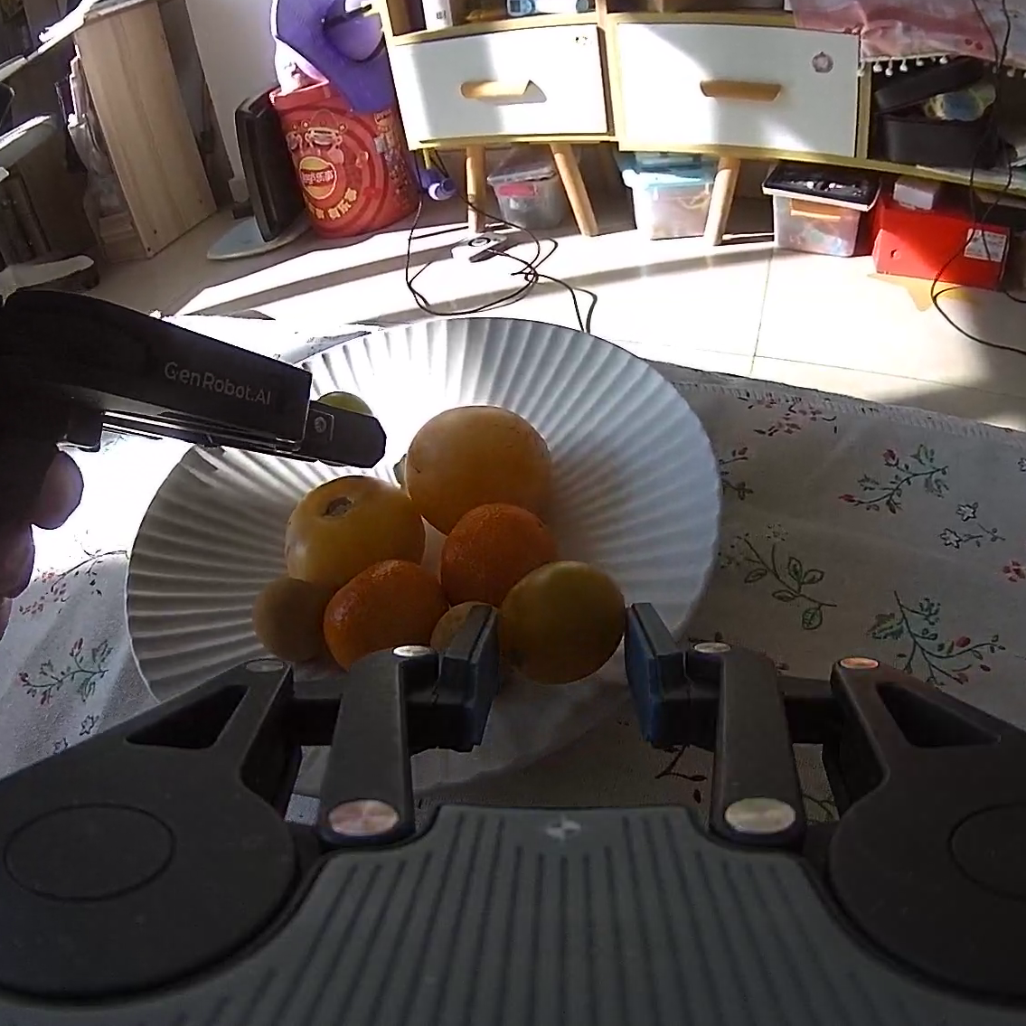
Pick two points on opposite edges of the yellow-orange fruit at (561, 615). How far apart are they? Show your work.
Real size ≈ 2.7 cm
Endpoints: (561, 561), (561, 684)
Size in pixels = 684 - 561 = 123 px
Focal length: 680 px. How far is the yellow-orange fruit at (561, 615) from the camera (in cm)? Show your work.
Depth = focal length × real size / size in pixels = 680 × 2.7 / 123 = 14.9 cm
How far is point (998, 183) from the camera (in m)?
0.771
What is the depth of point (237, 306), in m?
1.149
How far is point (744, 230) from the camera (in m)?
1.084
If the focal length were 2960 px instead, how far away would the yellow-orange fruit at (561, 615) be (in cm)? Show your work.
Depth = focal length × real size / size in pixels = 2960 × 2.7 / 123 = 65.0 cm
